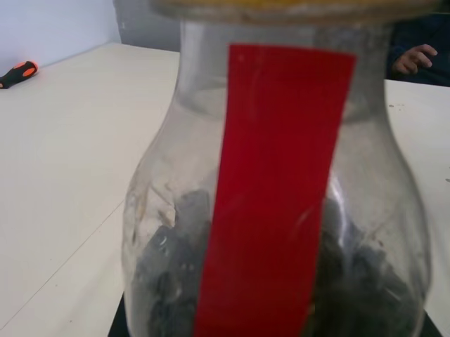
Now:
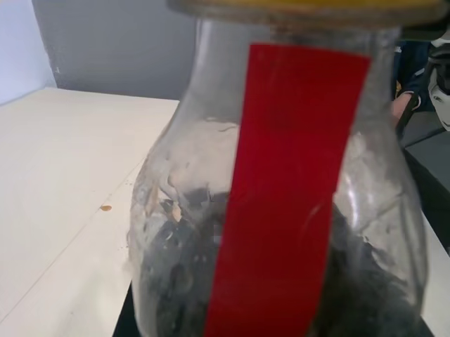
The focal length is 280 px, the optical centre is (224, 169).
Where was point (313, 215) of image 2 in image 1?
on the gripper
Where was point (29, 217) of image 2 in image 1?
[96, 163]
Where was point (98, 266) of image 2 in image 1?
hidden
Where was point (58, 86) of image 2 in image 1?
[122, 42]
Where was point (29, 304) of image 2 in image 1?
[96, 246]
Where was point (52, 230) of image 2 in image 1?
[117, 177]
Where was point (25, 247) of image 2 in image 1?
[92, 191]
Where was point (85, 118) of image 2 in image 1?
[148, 73]
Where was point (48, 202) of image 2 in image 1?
[113, 150]
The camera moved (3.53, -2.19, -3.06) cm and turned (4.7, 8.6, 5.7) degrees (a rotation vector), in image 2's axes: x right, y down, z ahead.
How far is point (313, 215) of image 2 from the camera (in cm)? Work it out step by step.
In image 1: it moves with the camera, so can't triangulate
Estimated depth ≈ 5.6 cm
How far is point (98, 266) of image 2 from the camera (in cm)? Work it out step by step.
In image 1: hidden, so can't triangulate
Estimated depth ≈ 26.2 cm
